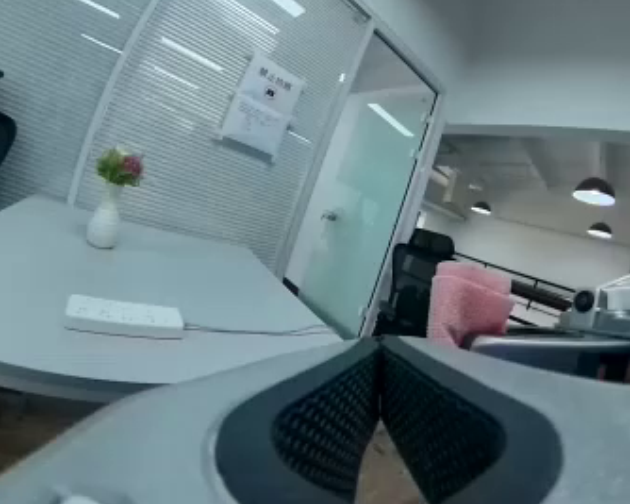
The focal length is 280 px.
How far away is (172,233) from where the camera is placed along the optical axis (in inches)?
52.78

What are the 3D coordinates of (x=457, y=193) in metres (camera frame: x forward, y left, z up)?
(5.209, -2.875, 1.147)

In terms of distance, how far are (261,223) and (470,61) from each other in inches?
98.53

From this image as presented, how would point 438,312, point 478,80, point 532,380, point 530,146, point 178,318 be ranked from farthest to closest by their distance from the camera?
point 530,146, point 478,80, point 178,318, point 438,312, point 532,380

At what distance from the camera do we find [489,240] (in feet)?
16.43

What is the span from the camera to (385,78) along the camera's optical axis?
1861 millimetres

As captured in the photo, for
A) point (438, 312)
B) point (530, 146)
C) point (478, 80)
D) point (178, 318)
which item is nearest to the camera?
point (438, 312)

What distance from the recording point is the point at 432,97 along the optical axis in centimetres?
213.5

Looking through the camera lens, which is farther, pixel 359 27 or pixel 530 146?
pixel 530 146

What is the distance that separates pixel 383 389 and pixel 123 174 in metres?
0.99

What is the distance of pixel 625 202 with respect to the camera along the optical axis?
3.38 m

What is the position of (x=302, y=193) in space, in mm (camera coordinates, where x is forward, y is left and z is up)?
(1730, 81, 352)

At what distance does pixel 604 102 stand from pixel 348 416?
2.55 metres

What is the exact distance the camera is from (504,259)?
4871 mm

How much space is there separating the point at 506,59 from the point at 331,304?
2705 millimetres

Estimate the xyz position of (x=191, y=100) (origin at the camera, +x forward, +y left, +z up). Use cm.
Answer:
(125.0, 62.5, 69.1)

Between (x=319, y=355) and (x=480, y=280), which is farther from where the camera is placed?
(x=480, y=280)

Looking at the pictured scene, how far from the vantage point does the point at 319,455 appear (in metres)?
0.08

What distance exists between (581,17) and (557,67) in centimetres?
63.5

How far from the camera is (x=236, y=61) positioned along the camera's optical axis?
1.28m

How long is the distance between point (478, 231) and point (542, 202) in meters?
1.47

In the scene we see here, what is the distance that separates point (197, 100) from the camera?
126.3 centimetres

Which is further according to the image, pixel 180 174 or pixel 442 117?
pixel 442 117
